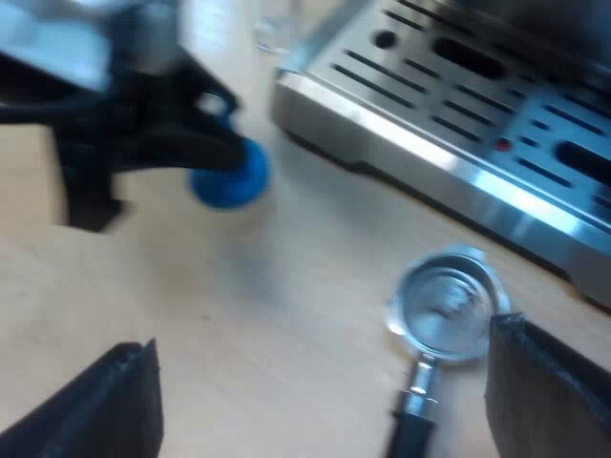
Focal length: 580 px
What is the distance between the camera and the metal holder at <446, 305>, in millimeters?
Approximately 325 mm.

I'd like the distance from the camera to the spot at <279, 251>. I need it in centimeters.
Approximately 39.4 cm.

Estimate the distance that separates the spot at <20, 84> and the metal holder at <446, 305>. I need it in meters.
Approximately 0.233 m.

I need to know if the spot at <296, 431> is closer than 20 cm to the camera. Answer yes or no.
No.

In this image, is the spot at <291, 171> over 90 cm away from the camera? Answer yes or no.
No.

